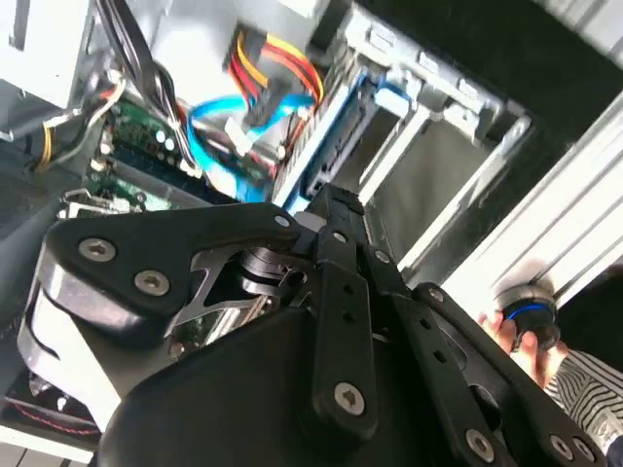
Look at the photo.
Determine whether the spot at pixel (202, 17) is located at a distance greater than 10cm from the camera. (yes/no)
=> Yes
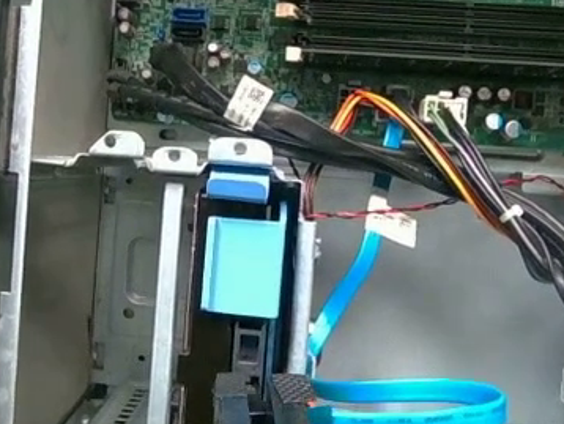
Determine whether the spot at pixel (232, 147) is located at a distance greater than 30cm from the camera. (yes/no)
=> No
